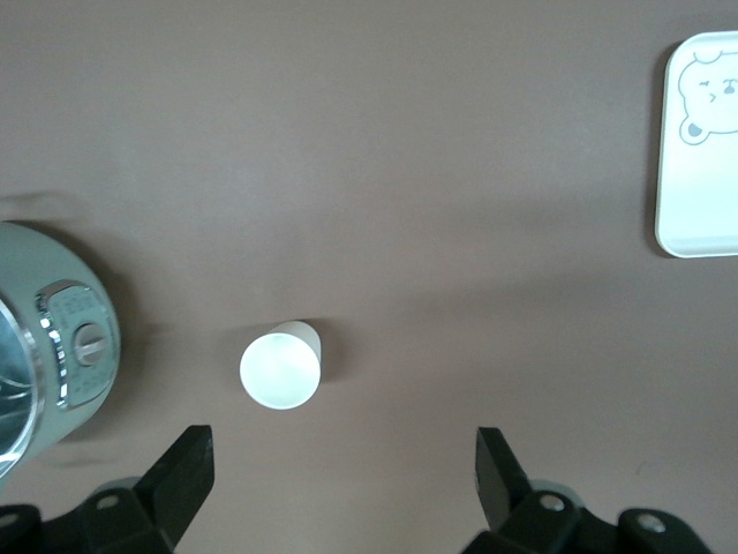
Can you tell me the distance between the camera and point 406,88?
1.502 feet

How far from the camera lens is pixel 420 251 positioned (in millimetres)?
488

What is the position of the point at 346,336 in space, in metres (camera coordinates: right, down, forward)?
(-0.030, 0.062, 0.508)

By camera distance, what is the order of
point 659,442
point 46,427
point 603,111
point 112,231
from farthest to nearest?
point 659,442
point 112,231
point 603,111
point 46,427

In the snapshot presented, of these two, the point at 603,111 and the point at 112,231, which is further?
the point at 112,231

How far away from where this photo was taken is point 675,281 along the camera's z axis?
48.9 cm

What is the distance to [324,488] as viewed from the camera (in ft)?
1.784

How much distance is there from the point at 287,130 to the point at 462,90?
0.610 ft

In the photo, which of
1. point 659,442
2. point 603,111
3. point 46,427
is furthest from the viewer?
point 659,442

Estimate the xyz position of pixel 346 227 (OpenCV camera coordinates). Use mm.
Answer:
(-28, -58, 485)

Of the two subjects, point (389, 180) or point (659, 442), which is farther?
point (659, 442)

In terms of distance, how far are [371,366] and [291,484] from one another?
0.182 m

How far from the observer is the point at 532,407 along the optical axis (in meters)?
0.519

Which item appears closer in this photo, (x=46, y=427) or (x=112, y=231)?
(x=46, y=427)

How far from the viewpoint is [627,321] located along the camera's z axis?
0.499 metres

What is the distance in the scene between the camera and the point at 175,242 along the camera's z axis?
0.492 meters

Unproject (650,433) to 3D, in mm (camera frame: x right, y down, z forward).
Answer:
(328, 178, 523)

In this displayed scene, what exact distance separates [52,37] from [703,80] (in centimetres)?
66.4

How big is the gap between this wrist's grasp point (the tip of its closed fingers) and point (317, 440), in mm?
393

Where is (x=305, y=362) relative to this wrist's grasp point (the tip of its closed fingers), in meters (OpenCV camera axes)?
(-0.055, 0.016, 0.266)

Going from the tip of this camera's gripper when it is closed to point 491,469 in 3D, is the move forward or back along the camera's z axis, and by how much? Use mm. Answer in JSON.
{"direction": "back", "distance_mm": 35}

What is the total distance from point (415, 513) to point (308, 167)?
0.429 meters

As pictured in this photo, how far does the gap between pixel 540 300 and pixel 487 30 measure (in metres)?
0.287

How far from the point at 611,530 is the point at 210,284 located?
467 millimetres

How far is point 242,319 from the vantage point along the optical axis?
1.663 feet

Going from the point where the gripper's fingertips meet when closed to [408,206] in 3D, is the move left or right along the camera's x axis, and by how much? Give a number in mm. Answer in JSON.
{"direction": "right", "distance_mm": 49}

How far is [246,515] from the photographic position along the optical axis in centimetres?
55.3
